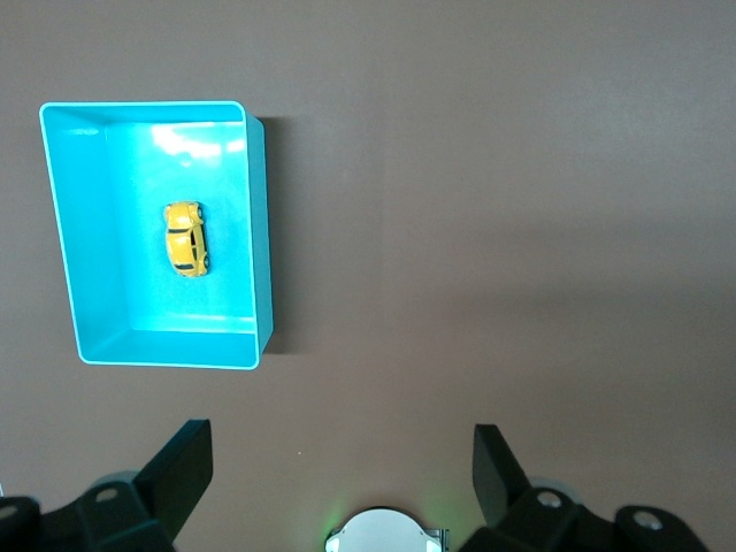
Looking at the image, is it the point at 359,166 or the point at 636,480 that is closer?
the point at 359,166

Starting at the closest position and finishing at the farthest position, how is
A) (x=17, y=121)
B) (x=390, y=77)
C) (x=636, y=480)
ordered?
(x=390, y=77) < (x=17, y=121) < (x=636, y=480)

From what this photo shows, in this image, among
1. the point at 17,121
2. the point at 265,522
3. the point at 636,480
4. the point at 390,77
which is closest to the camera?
the point at 390,77

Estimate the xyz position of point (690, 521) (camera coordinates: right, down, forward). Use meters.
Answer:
(0.501, 0.378, 0.695)

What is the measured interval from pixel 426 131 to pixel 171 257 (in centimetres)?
38.0

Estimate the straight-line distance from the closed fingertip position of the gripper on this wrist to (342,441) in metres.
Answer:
0.565

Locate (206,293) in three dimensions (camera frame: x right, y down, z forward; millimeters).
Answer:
(-242, 19, 653)

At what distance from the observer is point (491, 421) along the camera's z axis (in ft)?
2.207

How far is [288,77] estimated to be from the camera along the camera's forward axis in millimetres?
572

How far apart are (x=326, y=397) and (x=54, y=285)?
44.0cm

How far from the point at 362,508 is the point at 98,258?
0.553 meters

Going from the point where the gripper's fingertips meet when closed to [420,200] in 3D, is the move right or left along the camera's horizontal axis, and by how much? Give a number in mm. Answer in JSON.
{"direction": "right", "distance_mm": 76}

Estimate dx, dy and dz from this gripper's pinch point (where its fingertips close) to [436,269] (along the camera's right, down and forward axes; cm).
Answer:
(10.0, -7.8, 45.7)

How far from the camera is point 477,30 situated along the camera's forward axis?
545 millimetres

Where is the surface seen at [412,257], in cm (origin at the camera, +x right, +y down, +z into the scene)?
(5.6, -3.3, 61.9)

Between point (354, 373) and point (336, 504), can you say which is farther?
point (336, 504)

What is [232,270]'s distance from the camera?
2.106 ft

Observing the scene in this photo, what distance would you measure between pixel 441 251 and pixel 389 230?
0.252 feet

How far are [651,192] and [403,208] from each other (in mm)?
326

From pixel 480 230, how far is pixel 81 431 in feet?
2.312

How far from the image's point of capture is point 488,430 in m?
0.143

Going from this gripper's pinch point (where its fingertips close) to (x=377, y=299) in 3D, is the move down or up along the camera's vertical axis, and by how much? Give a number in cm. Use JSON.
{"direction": "up", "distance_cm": 3.6}

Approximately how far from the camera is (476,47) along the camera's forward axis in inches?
21.65

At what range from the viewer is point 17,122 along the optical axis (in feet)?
1.988

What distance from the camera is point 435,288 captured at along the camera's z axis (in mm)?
628

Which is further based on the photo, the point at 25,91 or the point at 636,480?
the point at 636,480

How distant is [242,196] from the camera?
2.017 feet
